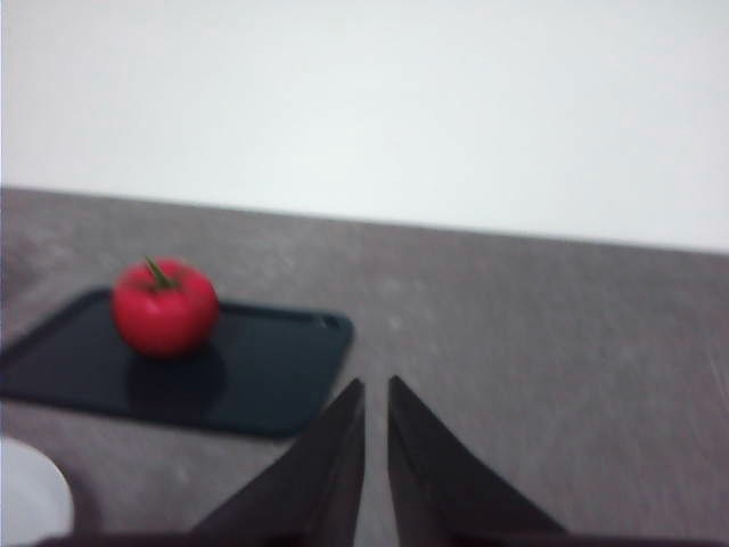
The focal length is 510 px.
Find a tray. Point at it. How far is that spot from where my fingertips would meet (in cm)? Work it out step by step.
Where the fingertips would meet: at (377, 395), depth ≈ 12.3 cm
Tray: at (262, 370), depth ≈ 41.0 cm
Forward = object depth - fingertip depth = 41.0 - 12.3 = 28.7 cm
Right of the fingertips ≈ -9.0 cm
Down from the fingertips ≈ 5.0 cm
Straight-line distance = √(forward² + right² + down²) = √(28.7² + (-9.0)² + 5.0²) = 30.5 cm
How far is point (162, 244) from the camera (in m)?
0.633
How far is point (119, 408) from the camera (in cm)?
35.8
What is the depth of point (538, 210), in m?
0.711
